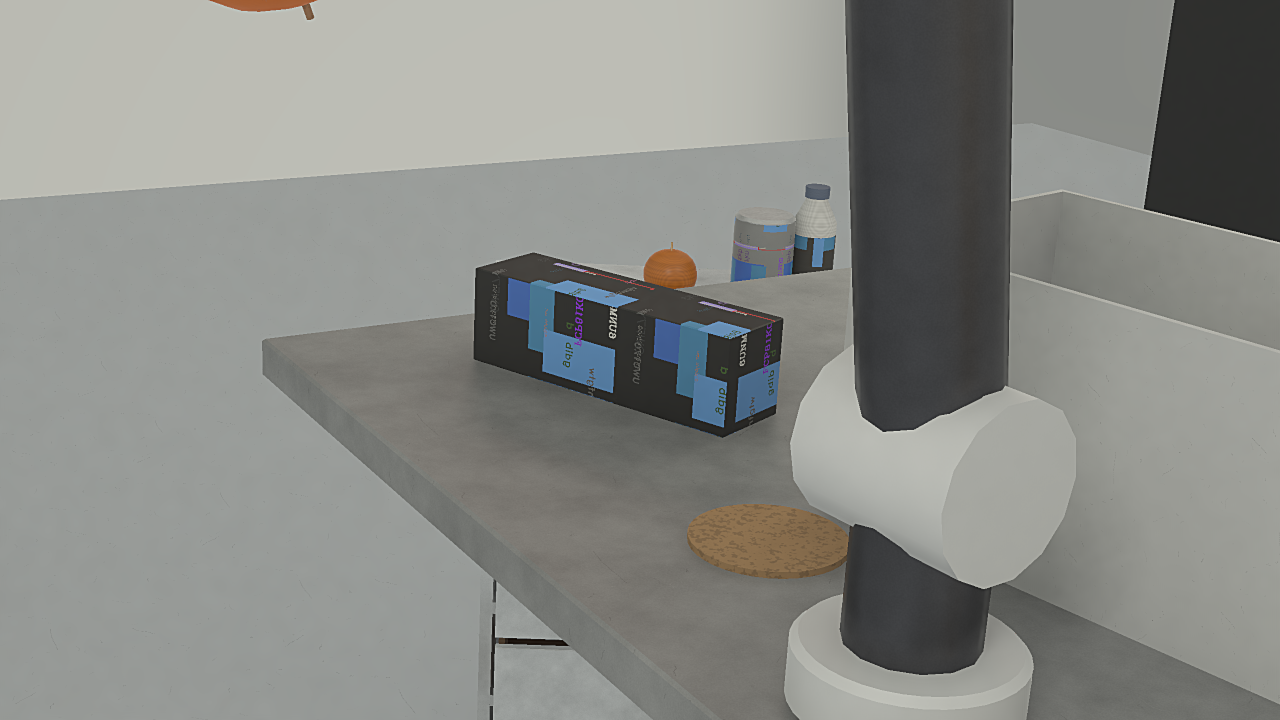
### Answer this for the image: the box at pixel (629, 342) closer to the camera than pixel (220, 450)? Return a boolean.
True

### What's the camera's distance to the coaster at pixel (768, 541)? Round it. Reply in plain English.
39 inches from the camera.

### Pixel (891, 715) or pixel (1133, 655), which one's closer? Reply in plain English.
Pixel (891, 715) is closest.

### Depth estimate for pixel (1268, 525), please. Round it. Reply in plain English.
33 inches, roughly.

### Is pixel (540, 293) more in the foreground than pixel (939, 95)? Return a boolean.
False

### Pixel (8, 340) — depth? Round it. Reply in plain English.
Maybe 155 inches.

